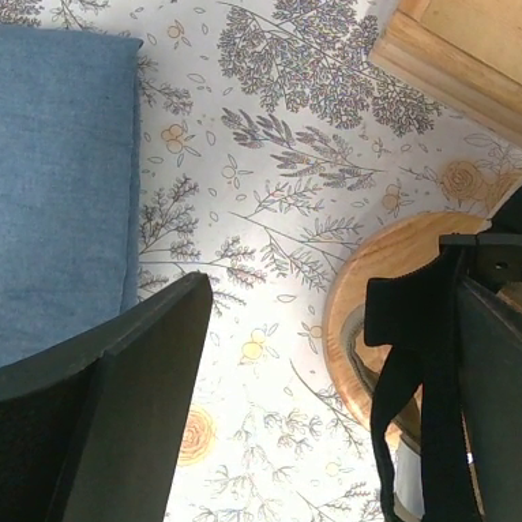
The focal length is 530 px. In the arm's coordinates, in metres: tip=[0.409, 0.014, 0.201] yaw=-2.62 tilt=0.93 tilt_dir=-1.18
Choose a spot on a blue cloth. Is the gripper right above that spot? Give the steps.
Blue cloth: pixel (18, 127)
Where the gripper would land: (277, 260)
Error right in the picture ≈ -0.144 m
Error up in the picture ≈ 0.074 m
Picture right, in the arm's axes = (cos(yaw), sin(yaw)) = (cos(-2.62), sin(-2.62)) = (-0.867, -0.498)
Picture up, in the arm's axes = (-sin(yaw), cos(yaw)) = (0.498, -0.867)
Move = error right · picture right + error up · picture up = -0.144 · (-0.867, -0.498) + 0.074 · (0.498, -0.867) = (0.162, 0.008) m
Goal = tip + move = (0.409, 0.014) + (0.162, 0.008) = (0.571, 0.022) m
Distance to move = √(0.162² + 0.008²) = 0.162 m
Lined up (within 0.02 m)? 0.162 ≥ 0.02, so no
